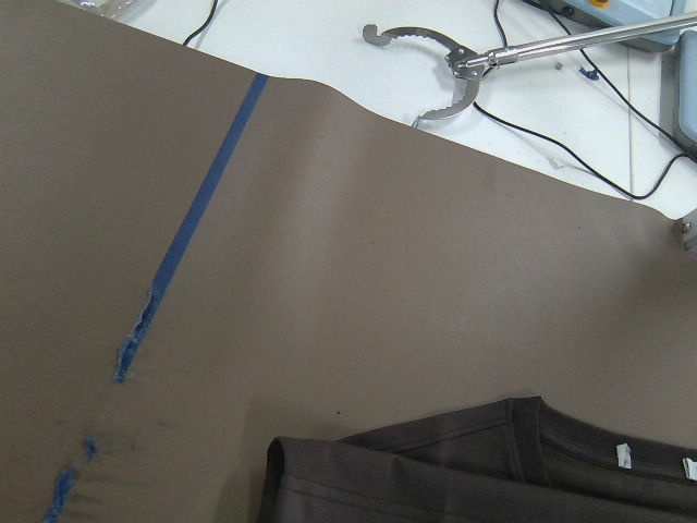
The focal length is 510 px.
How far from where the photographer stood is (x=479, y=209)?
39.2 cm

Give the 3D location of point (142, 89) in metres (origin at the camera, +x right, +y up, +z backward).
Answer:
(-0.153, 0.129, -0.375)

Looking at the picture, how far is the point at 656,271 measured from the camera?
40.2 centimetres

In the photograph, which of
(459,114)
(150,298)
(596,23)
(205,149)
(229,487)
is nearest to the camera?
(229,487)

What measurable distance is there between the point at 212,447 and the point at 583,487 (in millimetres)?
226

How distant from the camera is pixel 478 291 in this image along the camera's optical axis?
0.36 metres

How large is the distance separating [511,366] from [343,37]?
0.43 meters

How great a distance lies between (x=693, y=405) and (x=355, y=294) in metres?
0.25

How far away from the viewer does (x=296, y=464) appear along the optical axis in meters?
0.28

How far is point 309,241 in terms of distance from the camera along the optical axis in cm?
34.9

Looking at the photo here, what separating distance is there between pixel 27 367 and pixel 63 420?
3.7 cm

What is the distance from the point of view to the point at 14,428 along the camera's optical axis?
0.27 meters

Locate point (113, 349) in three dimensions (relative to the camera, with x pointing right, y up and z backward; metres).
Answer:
(-0.136, -0.049, -0.292)

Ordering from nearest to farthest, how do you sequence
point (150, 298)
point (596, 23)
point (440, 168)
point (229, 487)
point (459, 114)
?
1. point (229, 487)
2. point (150, 298)
3. point (440, 168)
4. point (459, 114)
5. point (596, 23)

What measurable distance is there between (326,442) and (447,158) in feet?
0.78

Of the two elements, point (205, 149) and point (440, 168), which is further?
point (440, 168)

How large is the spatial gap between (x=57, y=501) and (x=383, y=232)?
0.820ft

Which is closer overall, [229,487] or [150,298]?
[229,487]

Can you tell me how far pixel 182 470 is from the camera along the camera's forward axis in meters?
0.27

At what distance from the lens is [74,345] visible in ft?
0.95

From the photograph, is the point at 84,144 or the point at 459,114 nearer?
the point at 84,144

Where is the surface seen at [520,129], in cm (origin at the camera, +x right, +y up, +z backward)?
(19.9, 15.7, -58.9)

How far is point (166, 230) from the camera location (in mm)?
331
